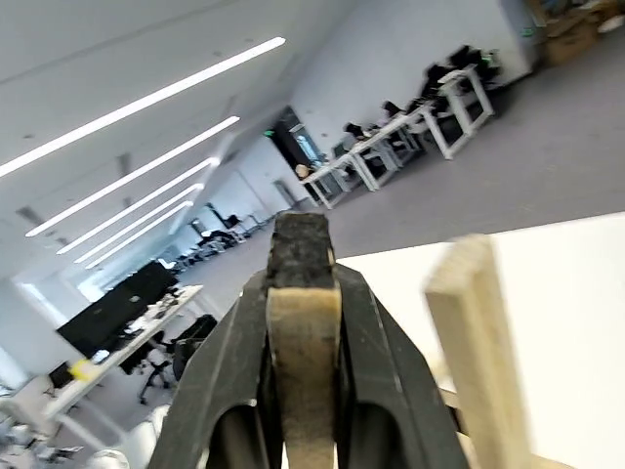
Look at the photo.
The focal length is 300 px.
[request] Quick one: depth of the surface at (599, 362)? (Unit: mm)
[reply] 270
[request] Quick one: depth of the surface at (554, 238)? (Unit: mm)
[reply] 428
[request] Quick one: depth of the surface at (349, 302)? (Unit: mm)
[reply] 71
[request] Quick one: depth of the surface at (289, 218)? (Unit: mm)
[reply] 80
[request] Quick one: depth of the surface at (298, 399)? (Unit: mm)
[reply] 68
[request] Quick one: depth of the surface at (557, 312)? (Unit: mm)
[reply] 338
